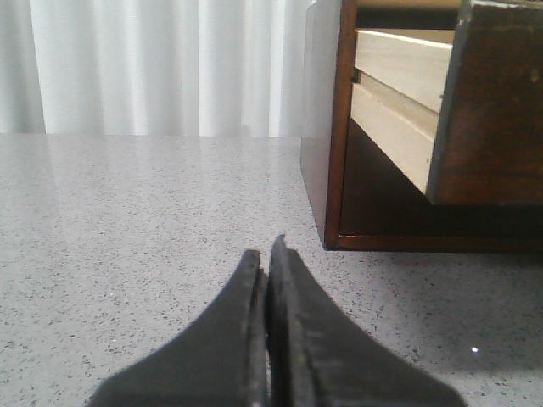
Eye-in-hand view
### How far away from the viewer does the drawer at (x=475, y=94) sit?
15.7 centimetres

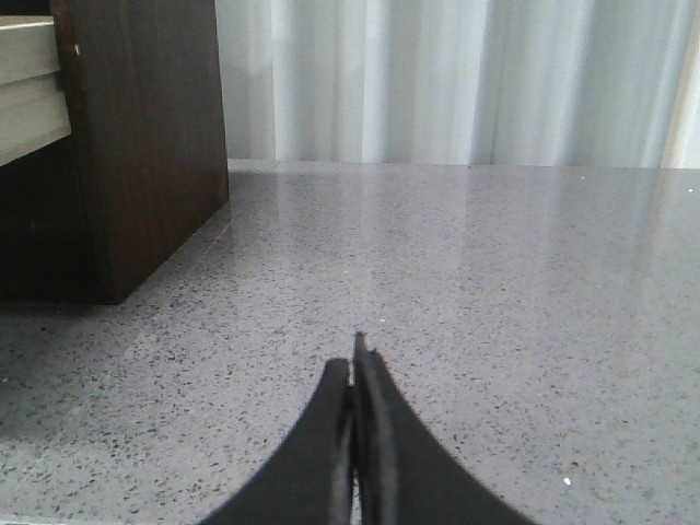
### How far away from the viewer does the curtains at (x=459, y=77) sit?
72.7 centimetres

